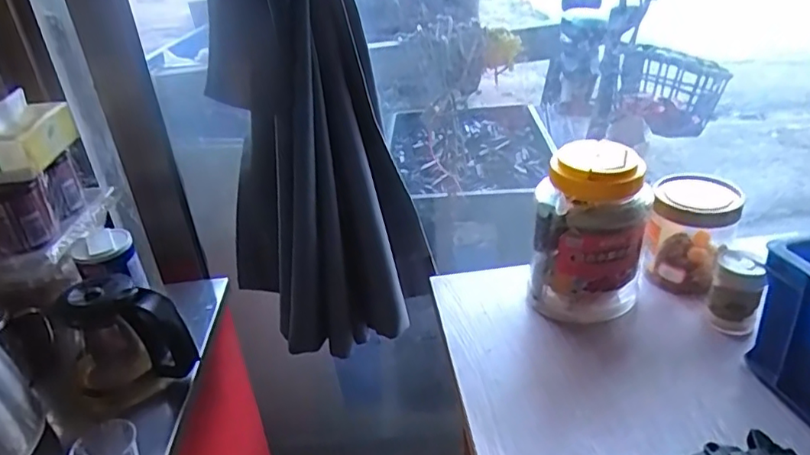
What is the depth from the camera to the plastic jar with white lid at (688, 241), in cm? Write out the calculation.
Edge pixels: (693, 173), (693, 294)
Real size across the line of sight ≈ 12.9 cm
Apparent size = 294 - 173 = 121 px
Focal length ≈ 580 px
Distance = focal length × real size / apparent size = 580 × 12.9 / 121 = 61.8 cm
